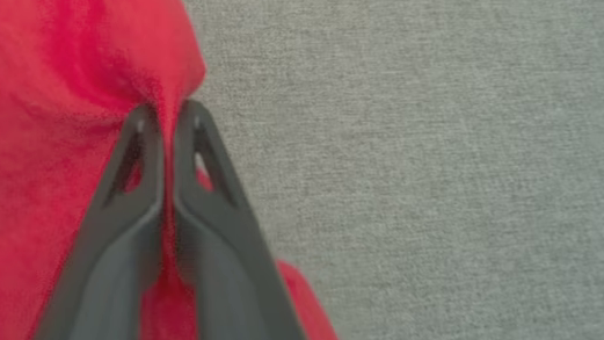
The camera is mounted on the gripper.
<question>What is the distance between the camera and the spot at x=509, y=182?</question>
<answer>0.227 m</answer>
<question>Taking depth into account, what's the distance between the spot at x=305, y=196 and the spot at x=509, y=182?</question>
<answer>0.074 m</answer>
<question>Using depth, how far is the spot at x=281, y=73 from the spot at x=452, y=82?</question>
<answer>0.065 m</answer>
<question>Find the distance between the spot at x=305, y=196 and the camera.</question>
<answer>0.201 m</answer>
